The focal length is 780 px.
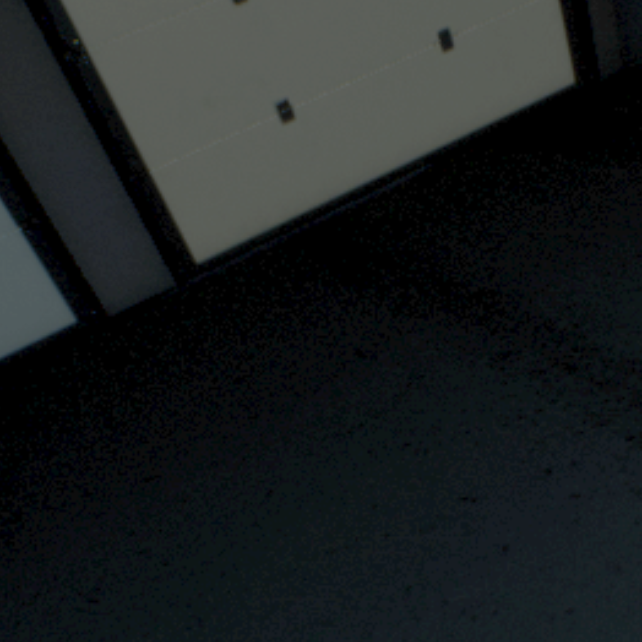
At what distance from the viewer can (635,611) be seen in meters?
1.24

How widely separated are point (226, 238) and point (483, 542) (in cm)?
267

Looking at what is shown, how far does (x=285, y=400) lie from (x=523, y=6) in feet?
9.04

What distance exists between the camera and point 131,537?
82.5 inches

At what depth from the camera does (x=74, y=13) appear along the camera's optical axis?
3547mm

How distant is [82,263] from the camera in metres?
3.80

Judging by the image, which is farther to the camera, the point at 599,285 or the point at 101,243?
the point at 101,243

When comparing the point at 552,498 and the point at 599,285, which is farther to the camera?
the point at 599,285

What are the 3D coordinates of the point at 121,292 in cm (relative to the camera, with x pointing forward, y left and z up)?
(389, 91, 10)

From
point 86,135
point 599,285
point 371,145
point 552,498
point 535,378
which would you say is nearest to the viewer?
point 552,498

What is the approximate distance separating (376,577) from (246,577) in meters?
0.33

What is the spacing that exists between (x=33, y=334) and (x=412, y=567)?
269 centimetres

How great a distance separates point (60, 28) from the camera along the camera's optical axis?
354cm

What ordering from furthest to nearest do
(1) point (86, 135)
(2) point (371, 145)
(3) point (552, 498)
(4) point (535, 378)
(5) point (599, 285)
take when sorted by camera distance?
(2) point (371, 145) > (1) point (86, 135) > (5) point (599, 285) > (4) point (535, 378) > (3) point (552, 498)

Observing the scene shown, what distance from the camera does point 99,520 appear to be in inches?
88.2

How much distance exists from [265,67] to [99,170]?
0.88 metres

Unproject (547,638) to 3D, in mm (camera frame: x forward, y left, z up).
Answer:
(1267, -395, -556)

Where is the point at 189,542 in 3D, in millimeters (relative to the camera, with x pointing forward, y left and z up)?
(1967, 322, -566)

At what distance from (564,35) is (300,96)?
1.50 meters

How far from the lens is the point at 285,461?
2.13 m

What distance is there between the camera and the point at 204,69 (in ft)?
12.3

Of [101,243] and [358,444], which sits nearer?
[358,444]

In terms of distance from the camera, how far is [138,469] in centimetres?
243
